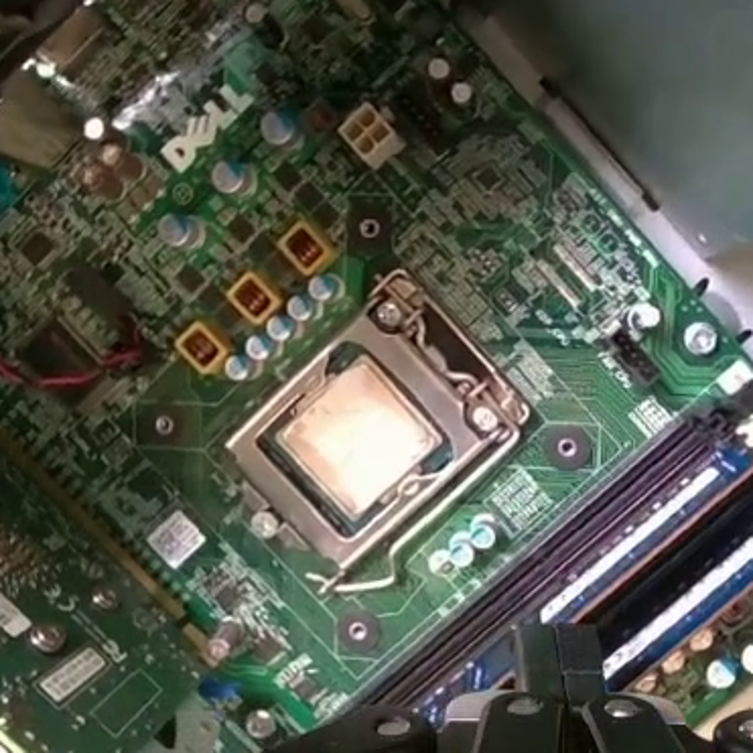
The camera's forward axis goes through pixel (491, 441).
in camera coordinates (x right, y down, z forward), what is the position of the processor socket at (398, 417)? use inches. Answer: [-0.9, -0.2, 8.0]
